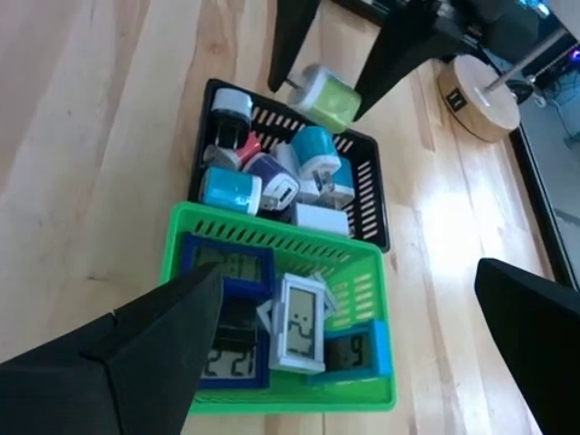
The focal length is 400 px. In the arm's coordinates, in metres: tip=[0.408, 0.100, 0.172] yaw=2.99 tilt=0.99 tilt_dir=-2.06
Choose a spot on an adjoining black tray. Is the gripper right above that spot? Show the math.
Adjoining black tray: at (278, 121)
Where the gripper would land: (213, 376)
Offset right in the picture: about 0.019 m
Offset up in the picture: about 0.197 m
Picture right, in the arm's axes = (cos(yaw), sin(yaw)) = (cos(2.99), sin(2.99)) = (-0.989, 0.151)
Picture up, in the arm's axes = (-sin(yaw), cos(yaw)) = (-0.151, -0.989)
Move = offset right * picture right + offset up * picture up = 0.019 * (-0.989, 0.151) + 0.197 * (-0.151, -0.989) = (-0.049, -0.192) m
Goal = tip + move = (0.408, 0.100) + (-0.049, -0.192) = (0.359, -0.092) m
Distance to move = sqrt((-0.049)^2 + (-0.192)^2) = 0.198 m
Lined up (within 0.02 m)? 0.198 >= 0.02, so no
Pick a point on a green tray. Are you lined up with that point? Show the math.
Green tray: at (309, 251)
Where the gripper would land: (213, 376)
Offset right in the picture: about 0.052 m
Offset up in the picture: about 0.086 m
Picture right, in the arm's axes = (cos(yaw), sin(yaw)) = (cos(2.99), sin(2.99)) = (-0.989, 0.151)
Picture up, in the arm's axes = (-sin(yaw), cos(yaw)) = (-0.151, -0.989)
Move = offset right * picture right + offset up * picture up = 0.052 * (-0.989, 0.151) + 0.086 * (-0.151, -0.989) = (-0.064, -0.077) m
Goal = tip + move = (0.408, 0.100) + (-0.064, -0.077) = (0.344, 0.023) m
Distance to move = sqrt((-0.064)^2 + (-0.077)^2) = 0.100 m
Lined up (within 0.02 m)? 0.100 >= 0.02, so no
